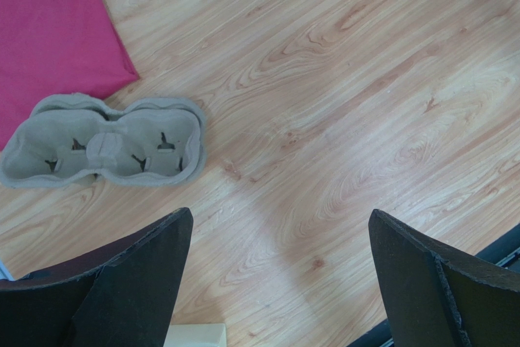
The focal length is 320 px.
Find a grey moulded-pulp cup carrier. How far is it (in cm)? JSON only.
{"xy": [81, 140], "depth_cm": 38.6}
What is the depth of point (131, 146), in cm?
37.1
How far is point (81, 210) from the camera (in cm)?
42.2
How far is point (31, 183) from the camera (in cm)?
32.3
